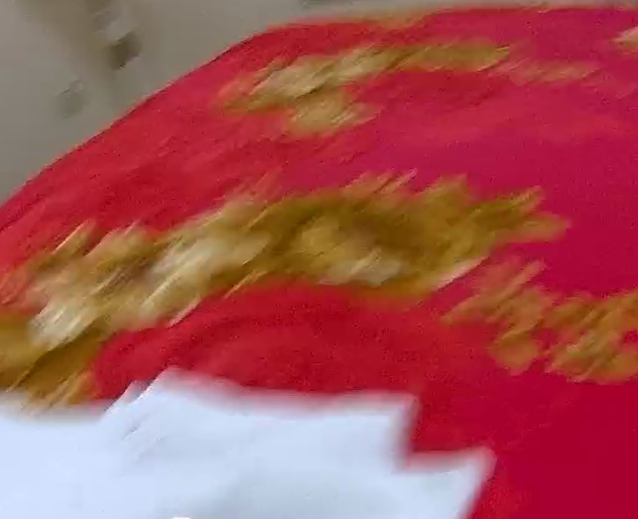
- Length of the straight line joining the white garment at (210, 464) and the spot at (491, 288) in cm?
- 23.5 cm
- Checking: how far is the spot at (221, 349) from the spot at (628, 83) in cm?
- 68.0 cm
- How far is the spot at (147, 170) from me, looking through this camera in cm?
- 78.8 cm
- What's the depth to the spot at (491, 288) in cm?
- 43.4 cm
